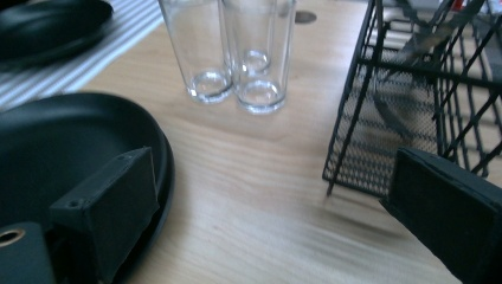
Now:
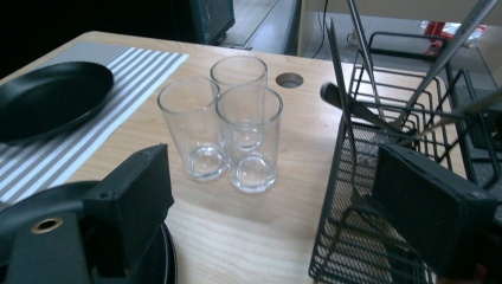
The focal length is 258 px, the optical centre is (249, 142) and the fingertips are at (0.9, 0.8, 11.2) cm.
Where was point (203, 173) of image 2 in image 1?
[206, 96]
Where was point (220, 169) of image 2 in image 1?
[225, 93]
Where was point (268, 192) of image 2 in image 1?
[276, 114]
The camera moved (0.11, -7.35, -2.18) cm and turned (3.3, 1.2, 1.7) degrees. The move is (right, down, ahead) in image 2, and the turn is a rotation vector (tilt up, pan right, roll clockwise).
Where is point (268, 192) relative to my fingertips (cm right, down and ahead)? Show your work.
In image 1: (276, 114)
Lens distortion: small
Without the rotation = (276, 114) rotated by (-3.3, -1.2, -1.7) degrees = (270, 128)
Parallax in y = 128 - 192 = -64 px
Pixels from centre = 128 - 142 = -14 px
Depth = (focal length * move down - pixels from centre * move ahead) / parallax = (258 * (-7.35) - (-14) * (-2.18)) / (-64) = (-1896.3 - 30.52) / (-64) = -1926.82 / (-64) = 30.1 cm
Right of the camera = (x - centre x) * depth / focal length = (268 - 249) * 30.1 / 258 = 2.2 cm
Down from the camera = (y - centre y) * depth / focal length = (192 - 142) * 30.1 / 258 = 5.8 cm
From the fingertips = (right, down, depth) - fingertips = (2.2, 5.8, 30.1) - (0.9, 0.8, 11.2) = (1.3, 5.0, 18.9) cm
Between the fingers? no
